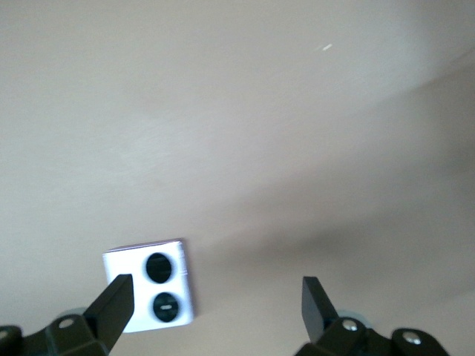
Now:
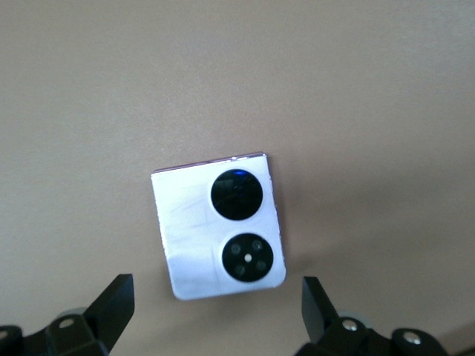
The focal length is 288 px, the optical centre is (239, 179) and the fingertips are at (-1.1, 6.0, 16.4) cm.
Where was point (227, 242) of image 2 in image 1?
[155, 297]
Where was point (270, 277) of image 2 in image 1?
[182, 319]
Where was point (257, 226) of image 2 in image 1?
[172, 289]
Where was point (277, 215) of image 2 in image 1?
[188, 280]
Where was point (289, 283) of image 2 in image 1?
[198, 321]
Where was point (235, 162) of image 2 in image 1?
[160, 246]
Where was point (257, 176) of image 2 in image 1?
[174, 257]
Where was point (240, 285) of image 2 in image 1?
[163, 324]
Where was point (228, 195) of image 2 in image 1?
[154, 269]
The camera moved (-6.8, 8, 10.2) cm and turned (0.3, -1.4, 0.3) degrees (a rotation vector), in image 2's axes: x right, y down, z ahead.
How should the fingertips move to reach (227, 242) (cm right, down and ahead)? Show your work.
Match in image 1: (155, 297)
Lens distortion: small
Without the rotation = (155, 297) rotated by (-0.3, 1.4, -0.3) degrees = (163, 298)
Parallax in x = 163 - 227 = -64 px
Pixels from centre = 163 - 239 = -76 px
Depth = (focal length * move right - pixels from centre * move ahead) / parallax = (288 * (-6.8) - (-76) * 10.2) / (-64) = (-1958.4 - (-775.2)) / (-64) = -1183.2 / (-64) = 18.5 cm
Right of the camera = (x - centre x) * depth / focal length = (227 - 239) * 18.5 / 288 = -0.8 cm
Down from the camera = (y - centre y) * depth / focal length = (242 - 179) * 18.5 / 288 = 4.0 cm
Offset = (right, down, depth) - fingertips = (-0.8, 4.0, 18.5) - (-1.1, 6.0, 16.4) = (0.3, -2.0, 2.1) cm
Between the fingers? no
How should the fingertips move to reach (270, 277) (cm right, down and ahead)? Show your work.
Match in image 1: (182, 319)
Lens distortion: small
Without the rotation = (182, 319) rotated by (-0.3, 1.4, -0.3) degrees = (190, 321)
Parallax in x = 190 - 270 = -80 px
Pixels from centre = 190 - 239 = -49 px
Depth = (focal length * move right - pixels from centre * move ahead) / parallax = (288 * (-6.8) - (-49) * 10.2) / (-80) = (-1958.4 - (-499.8)) / (-80) = -1458.6 / (-80) = 18.2 cm
Right of the camera = (x - centre x) * depth / focal length = (270 - 239) * 18.2 / 288 = 2.0 cm
Down from the camera = (y - centre y) * depth / focal length = (277 - 179) * 18.2 / 288 = 6.2 cm
Offset = (right, down, depth) - fingertips = (2.0, 6.2, 18.2) - (-1.1, 6.0, 16.4) = (3.1, 0.2, 1.8) cm
Between the fingers? no
